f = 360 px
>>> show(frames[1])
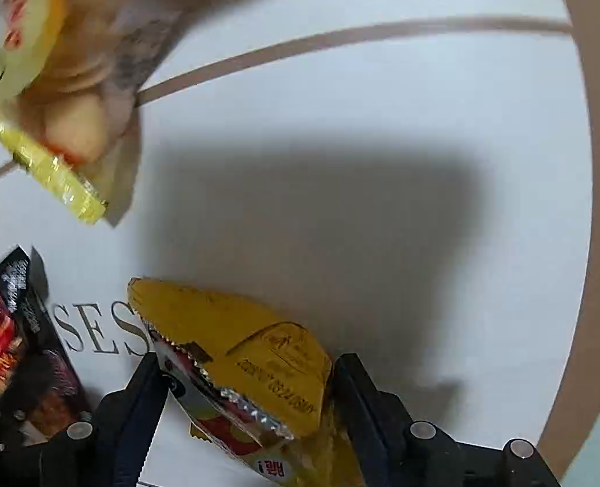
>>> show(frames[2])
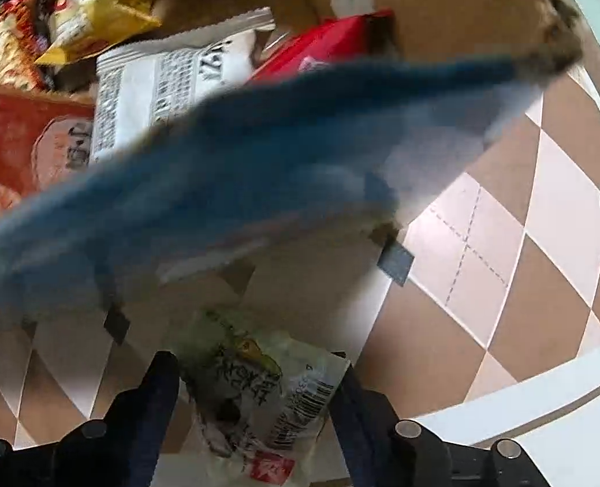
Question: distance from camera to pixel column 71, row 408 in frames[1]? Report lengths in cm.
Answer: Roughly 14.3 cm

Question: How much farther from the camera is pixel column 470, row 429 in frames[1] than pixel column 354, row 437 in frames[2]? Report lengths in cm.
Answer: 3.1 cm

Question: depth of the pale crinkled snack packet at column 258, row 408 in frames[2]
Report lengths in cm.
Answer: Roughly 10.2 cm

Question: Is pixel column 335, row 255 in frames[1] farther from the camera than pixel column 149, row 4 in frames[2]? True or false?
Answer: False

